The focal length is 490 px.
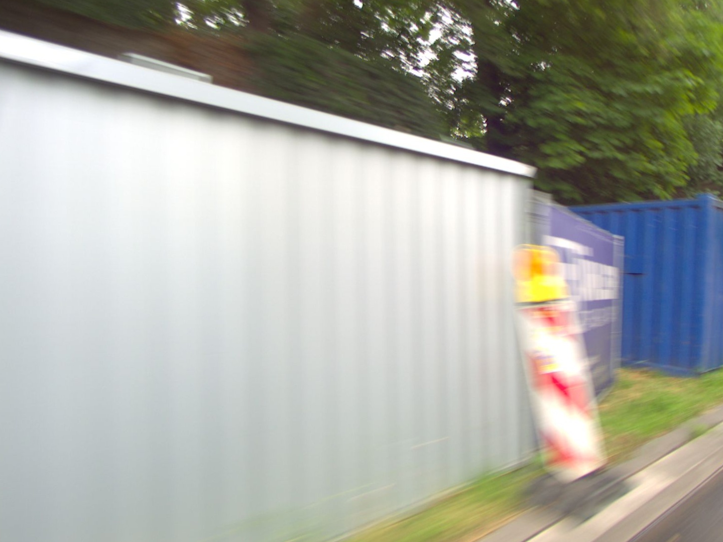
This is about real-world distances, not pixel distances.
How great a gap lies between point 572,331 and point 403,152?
2.20 metres

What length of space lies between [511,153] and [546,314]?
3.37 feet

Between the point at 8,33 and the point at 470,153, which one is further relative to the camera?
the point at 470,153

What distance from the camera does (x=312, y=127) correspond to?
2413 millimetres

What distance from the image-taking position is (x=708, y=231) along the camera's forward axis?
6.25 m

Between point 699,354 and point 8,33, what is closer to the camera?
point 8,33

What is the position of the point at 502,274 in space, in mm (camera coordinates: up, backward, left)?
(-21, -3309, -959)

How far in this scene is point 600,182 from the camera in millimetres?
14588

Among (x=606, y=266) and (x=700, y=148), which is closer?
(x=606, y=266)

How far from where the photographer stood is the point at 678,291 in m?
6.57

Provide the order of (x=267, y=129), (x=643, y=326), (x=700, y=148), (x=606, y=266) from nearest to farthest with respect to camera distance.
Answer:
(x=267, y=129)
(x=606, y=266)
(x=643, y=326)
(x=700, y=148)

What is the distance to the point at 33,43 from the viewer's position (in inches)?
65.5

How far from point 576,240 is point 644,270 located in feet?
11.3

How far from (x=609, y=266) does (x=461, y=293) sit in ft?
10.9

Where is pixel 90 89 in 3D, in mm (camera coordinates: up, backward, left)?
(633, -1825, 976)

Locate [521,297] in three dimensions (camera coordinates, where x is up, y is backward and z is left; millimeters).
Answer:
(-177, -3396, -1116)

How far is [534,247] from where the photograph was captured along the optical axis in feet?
10.7

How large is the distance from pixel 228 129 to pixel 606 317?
4621mm

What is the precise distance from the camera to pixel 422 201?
9.35ft

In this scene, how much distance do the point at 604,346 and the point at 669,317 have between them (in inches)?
121

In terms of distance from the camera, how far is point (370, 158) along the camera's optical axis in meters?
2.65

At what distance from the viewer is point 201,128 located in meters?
2.08

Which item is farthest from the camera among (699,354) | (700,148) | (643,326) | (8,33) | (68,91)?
(700,148)
